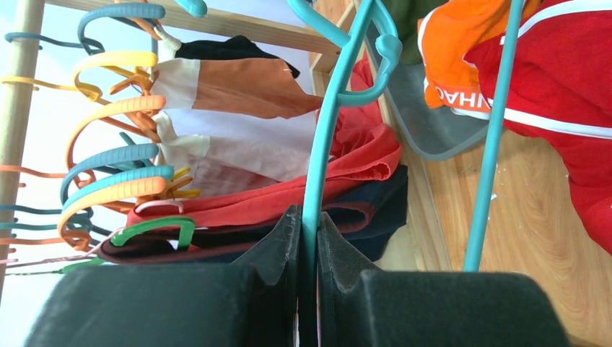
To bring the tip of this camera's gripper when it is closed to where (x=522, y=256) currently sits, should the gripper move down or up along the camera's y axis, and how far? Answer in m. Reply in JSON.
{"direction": "down", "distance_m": 0.075}

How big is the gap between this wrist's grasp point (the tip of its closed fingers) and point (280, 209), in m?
0.200

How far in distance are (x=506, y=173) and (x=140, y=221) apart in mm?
408

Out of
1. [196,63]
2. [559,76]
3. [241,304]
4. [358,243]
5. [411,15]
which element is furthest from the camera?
[358,243]

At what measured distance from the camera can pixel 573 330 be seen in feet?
1.036

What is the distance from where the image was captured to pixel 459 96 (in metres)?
0.380

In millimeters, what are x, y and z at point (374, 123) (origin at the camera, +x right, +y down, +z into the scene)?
(117, -99, 581)

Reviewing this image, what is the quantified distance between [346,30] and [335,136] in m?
0.222

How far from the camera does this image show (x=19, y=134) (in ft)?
1.272

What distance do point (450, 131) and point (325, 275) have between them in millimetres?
431

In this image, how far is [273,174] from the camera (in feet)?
1.228

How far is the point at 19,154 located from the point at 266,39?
1.441 feet

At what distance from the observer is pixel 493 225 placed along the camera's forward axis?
1.300 feet

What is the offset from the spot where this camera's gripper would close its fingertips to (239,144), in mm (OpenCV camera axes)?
(-82, -55, 209)

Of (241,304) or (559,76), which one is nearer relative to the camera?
(241,304)

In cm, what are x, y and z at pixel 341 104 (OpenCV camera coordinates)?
(1.3, -3.1, 13.4)

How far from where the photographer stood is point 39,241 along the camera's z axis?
0.367m

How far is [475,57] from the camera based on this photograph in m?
0.341

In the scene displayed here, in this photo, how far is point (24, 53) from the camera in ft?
1.362

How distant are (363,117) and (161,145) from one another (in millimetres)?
383

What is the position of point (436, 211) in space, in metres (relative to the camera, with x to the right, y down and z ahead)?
(0.192, 0.053, 0.479)

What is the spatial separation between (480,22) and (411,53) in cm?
15.0

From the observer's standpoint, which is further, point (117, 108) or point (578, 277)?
point (578, 277)

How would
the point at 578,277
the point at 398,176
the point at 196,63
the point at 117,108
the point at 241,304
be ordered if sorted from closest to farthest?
the point at 241,304
the point at 117,108
the point at 578,277
the point at 196,63
the point at 398,176

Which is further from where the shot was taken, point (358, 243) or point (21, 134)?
point (358, 243)

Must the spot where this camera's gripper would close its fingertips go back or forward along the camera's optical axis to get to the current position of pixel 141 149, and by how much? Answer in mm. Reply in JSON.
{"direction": "forward", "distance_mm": 124}

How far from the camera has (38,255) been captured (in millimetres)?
372
